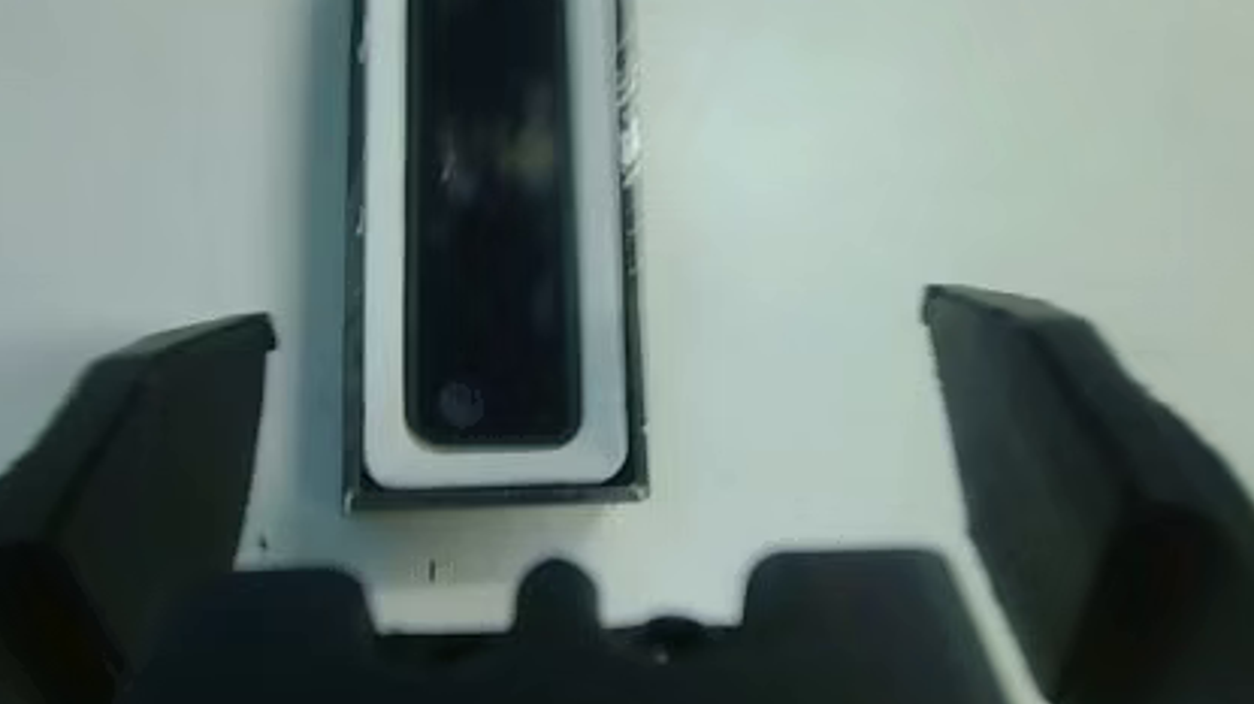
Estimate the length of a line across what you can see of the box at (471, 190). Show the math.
True span ~ 4.7 cm
Opposite edges: (349, 190), (633, 190)
Span in the image = 633 - 349 = 284 px
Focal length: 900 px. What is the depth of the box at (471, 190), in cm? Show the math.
Depth = focal length * true span / span in the image = 900 * 4.7 / 284 = 14.9 cm
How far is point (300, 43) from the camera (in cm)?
16.1
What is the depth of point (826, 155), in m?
0.193
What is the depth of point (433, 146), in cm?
14.4
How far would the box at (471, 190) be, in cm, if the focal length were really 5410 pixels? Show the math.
Depth = focal length * true span / span in the image = 5410 * 4.7 / 284 = 89.5 cm
